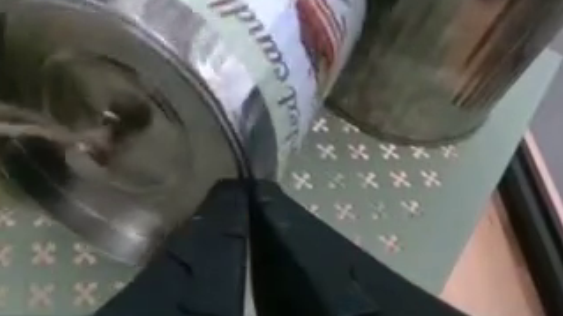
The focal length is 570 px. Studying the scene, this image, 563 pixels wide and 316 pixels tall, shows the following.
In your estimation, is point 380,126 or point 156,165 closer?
point 156,165

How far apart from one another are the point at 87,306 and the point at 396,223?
0.093 meters

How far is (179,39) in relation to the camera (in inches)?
4.07

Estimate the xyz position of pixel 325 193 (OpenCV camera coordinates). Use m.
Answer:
(0.012, 0.010, 0.178)

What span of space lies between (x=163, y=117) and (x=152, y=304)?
0.061 m

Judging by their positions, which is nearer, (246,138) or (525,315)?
(246,138)

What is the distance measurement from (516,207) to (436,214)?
23.5 cm

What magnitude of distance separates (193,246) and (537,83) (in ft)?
0.654

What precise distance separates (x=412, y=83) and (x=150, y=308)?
0.461 ft

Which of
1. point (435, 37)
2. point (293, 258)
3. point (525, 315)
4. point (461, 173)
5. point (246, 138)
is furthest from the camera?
point (525, 315)

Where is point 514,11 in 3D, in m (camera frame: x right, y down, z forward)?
(0.060, -0.039, 0.157)

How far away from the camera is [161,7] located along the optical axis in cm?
10.5

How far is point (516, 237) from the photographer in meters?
0.395

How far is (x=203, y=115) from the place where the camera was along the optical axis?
108mm

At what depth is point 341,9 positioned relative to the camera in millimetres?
141

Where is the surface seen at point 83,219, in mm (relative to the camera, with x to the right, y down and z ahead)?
(-51, 16, 143)

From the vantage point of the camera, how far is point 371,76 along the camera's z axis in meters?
0.191

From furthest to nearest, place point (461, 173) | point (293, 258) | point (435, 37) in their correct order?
1. point (461, 173)
2. point (435, 37)
3. point (293, 258)

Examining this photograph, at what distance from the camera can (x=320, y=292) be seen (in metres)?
0.068

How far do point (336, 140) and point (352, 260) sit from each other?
0.118 m

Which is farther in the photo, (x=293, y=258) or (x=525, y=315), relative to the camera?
(x=525, y=315)

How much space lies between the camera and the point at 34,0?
4.23 inches

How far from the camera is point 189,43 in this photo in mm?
105
